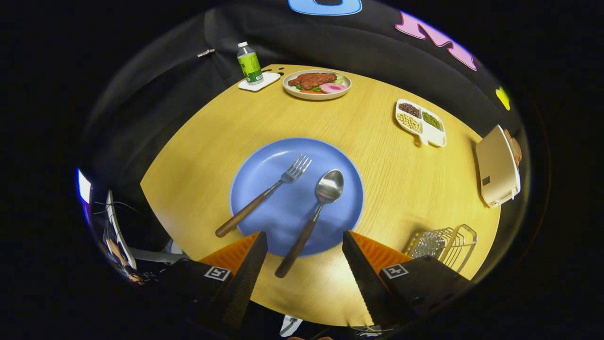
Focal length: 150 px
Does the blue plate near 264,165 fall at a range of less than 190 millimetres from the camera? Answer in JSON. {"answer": false}
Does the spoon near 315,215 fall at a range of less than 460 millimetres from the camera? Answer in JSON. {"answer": true}
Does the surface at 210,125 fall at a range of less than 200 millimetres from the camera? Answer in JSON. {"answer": false}
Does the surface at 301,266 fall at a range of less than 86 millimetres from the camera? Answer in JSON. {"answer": false}
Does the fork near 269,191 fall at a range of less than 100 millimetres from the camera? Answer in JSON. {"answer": false}
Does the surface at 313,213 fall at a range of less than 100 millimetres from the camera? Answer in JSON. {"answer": false}
